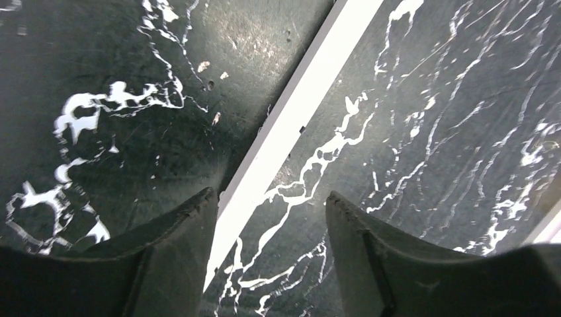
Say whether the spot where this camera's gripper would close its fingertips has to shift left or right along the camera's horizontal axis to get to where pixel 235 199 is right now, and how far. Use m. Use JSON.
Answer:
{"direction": "left", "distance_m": 0.023}

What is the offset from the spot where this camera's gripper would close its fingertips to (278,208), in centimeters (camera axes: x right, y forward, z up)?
(0.4, 4.5, -1.4)

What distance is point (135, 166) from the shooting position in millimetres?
158

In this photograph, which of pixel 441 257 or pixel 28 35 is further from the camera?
pixel 28 35

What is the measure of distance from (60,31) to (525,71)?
297 mm

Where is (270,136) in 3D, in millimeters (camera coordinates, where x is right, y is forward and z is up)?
(-3, 173, 15)

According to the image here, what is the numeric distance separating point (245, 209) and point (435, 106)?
0.151 metres

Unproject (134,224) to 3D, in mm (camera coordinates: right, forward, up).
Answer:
(-84, 170, -38)

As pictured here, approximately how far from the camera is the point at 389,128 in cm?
19.7

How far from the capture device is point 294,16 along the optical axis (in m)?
0.152

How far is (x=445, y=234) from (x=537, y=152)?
0.108 meters

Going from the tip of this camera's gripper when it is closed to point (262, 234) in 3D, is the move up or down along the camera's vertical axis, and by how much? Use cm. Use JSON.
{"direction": "down", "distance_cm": 3.3}

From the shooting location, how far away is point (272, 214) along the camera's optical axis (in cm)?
19.6

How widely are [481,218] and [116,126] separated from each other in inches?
12.07

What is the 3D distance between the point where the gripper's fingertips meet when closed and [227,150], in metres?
0.041

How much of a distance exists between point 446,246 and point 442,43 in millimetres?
183

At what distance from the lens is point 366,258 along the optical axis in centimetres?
8.7

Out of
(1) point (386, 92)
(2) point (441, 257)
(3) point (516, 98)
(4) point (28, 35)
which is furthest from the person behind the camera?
(3) point (516, 98)

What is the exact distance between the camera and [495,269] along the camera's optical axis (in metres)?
0.041

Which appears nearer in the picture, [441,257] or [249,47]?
[441,257]

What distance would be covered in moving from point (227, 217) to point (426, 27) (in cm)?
17.4

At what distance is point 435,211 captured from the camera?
242 millimetres

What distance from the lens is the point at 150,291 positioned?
7.2cm

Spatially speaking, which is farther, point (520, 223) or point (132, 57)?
point (520, 223)

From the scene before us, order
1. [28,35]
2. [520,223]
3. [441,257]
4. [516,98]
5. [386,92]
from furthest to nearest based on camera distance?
[520,223] > [516,98] > [386,92] > [28,35] > [441,257]

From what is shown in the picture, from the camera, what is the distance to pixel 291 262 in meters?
0.217

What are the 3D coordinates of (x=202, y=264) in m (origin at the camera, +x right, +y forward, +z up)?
(-0.031, 0.122, -0.044)
